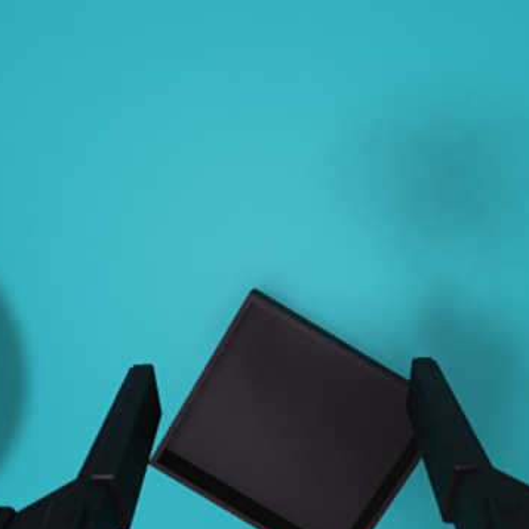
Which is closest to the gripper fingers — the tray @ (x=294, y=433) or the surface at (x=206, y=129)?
the tray @ (x=294, y=433)
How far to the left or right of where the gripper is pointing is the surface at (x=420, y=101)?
right: 6.8cm
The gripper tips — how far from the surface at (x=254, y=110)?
15.4cm
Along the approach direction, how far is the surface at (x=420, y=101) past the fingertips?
14.0cm
